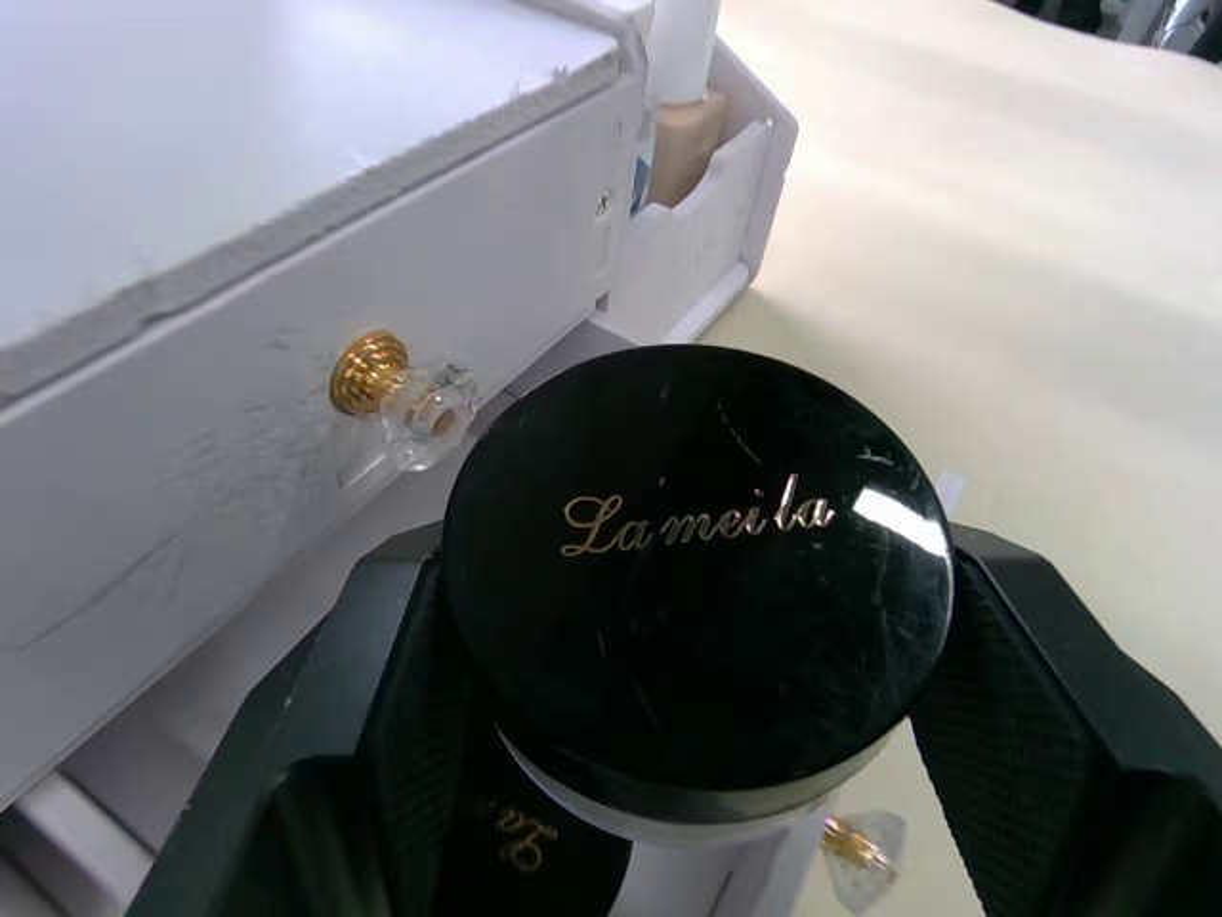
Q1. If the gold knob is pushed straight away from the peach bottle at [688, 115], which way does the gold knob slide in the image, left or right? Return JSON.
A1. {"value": "left"}

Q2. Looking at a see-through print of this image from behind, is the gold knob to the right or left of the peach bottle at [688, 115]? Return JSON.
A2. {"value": "right"}

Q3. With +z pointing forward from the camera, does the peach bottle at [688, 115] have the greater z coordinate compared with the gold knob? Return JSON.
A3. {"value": "yes"}

